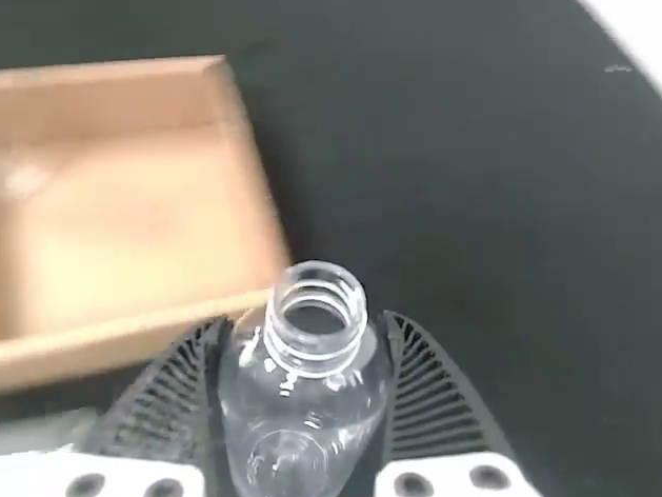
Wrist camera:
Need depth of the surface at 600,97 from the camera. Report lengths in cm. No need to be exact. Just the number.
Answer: 35
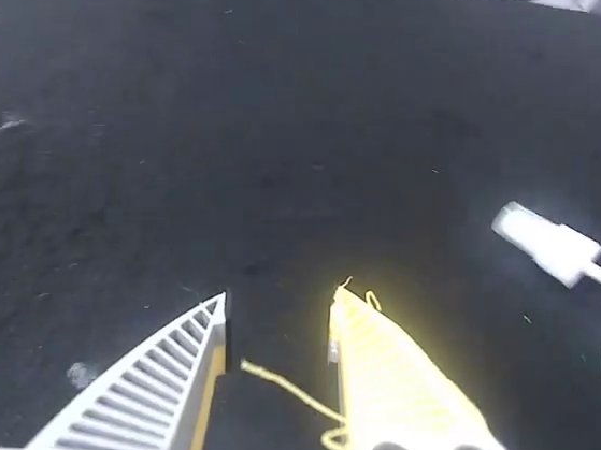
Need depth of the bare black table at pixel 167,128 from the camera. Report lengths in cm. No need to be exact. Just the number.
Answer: 28
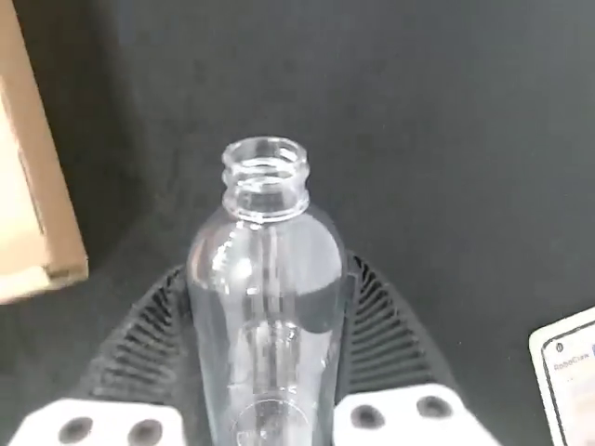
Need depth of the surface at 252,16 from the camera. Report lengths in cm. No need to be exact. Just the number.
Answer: 20
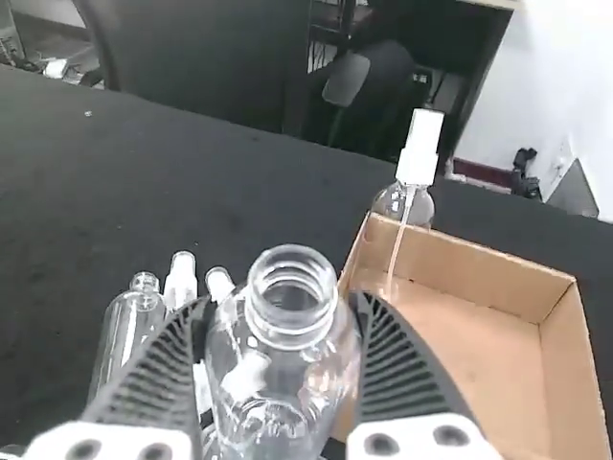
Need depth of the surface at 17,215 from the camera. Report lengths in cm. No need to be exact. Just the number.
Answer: 33
